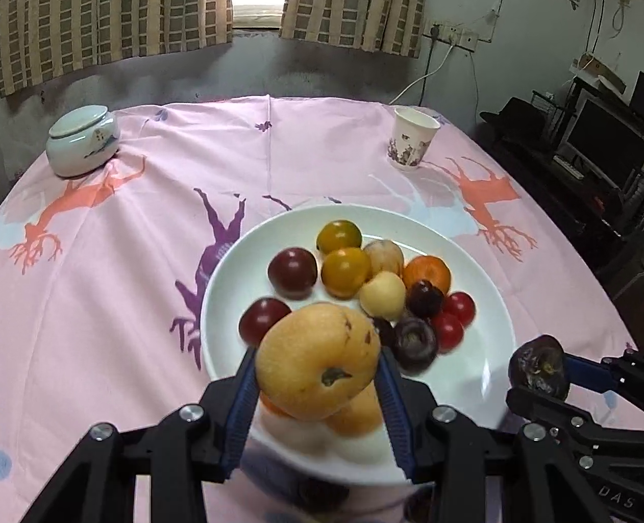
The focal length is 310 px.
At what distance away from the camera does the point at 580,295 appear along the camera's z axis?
12.16 inches

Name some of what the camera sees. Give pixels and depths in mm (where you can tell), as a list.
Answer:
- pink printed cloth (113, 277): 254 mm
- paper cup (412, 144): 422 mm
- lidded white jar (82, 140): 340 mm
- monitor (608, 147)
- yellow-brown pear (317, 362): 95 mm
- white plate (491, 307): 258 mm

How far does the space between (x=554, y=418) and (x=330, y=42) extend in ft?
3.33

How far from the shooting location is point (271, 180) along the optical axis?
1.294 ft

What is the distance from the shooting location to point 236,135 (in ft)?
1.53

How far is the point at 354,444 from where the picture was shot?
0.18m

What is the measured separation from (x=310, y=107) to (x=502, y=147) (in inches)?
35.78

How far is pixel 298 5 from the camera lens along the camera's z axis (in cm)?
70.2

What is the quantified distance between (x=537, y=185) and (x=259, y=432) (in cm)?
116.3

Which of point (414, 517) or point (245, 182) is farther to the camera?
point (245, 182)

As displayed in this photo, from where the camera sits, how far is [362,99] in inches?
42.27

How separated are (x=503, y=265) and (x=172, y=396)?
365 millimetres

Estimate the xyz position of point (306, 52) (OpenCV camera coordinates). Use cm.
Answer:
(-4.8, -72.2, 91.0)

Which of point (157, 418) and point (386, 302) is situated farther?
point (386, 302)

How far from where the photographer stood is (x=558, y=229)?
412 millimetres

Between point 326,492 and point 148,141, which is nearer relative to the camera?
point 326,492

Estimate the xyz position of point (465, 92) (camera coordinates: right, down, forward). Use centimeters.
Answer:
(60.4, -71.5, 108.3)

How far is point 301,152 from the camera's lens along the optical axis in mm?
450
